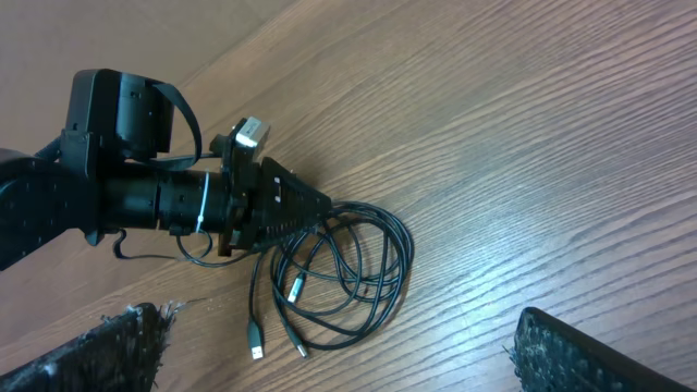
Operator: Is the point at (614, 240) more in the foreground than the point at (243, 327)? Reply YES or NO.
Robot: YES
Operator: The point at (58, 342) further away than the point at (327, 164)? Reply YES or NO.
Robot: YES
Operator: When you look at this picture and think about how far things are from the camera, which would you say is nearer, the point at (358, 44) or the point at (415, 129)?
Robot: The point at (415, 129)
Operator: I'd like the distance from the camera to the point at (676, 292). In m, please.
Robot: 0.263 m
